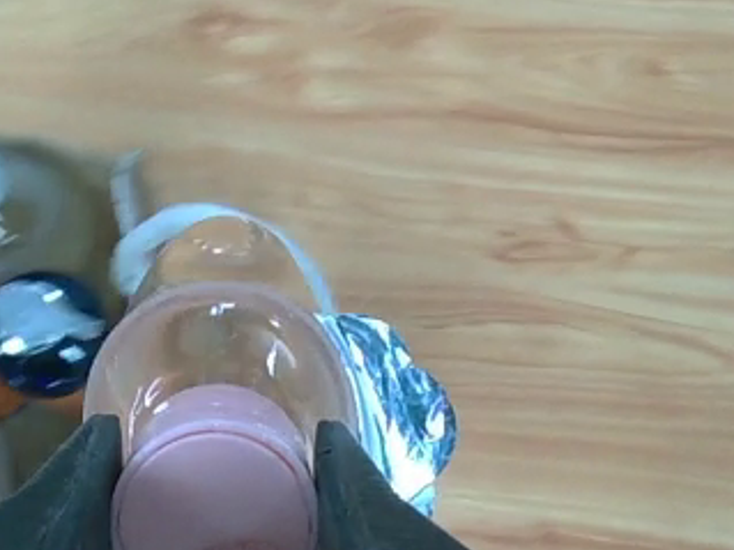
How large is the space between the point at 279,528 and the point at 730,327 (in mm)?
485

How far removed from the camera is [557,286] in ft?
1.791

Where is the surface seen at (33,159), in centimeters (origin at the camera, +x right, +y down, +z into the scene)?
(-14.2, -4.9, 37.1)

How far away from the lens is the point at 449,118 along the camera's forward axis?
1.859 feet

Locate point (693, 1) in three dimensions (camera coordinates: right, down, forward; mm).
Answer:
(208, -175, 611)

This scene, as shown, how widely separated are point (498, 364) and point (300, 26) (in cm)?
24.3

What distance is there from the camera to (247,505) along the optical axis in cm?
12.3

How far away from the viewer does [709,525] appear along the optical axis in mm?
519

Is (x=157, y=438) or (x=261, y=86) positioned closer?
(x=157, y=438)

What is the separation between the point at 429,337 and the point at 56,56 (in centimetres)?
28.6

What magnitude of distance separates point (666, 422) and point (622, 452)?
3.2 centimetres

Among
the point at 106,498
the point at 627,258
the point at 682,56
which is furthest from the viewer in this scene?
the point at 682,56

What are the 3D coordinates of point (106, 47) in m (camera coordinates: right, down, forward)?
(-0.162, -0.142, 0.550)

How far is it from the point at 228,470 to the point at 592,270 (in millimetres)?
457

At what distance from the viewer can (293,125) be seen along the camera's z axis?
0.552 m

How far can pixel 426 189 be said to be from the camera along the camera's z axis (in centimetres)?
55.2

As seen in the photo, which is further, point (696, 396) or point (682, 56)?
point (682, 56)

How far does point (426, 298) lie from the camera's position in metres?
0.533

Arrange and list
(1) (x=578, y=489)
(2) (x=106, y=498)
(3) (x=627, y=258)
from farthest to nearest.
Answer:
(3) (x=627, y=258)
(1) (x=578, y=489)
(2) (x=106, y=498)

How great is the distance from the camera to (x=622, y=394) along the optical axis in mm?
533

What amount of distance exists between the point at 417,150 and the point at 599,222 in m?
0.117

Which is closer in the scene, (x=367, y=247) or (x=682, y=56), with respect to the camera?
(x=367, y=247)

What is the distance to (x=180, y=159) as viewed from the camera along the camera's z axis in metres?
0.537
